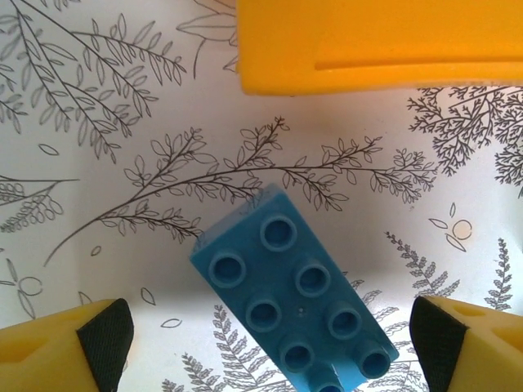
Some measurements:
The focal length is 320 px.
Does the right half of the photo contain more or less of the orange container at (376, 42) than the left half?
more

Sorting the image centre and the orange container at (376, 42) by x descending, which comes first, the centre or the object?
the object

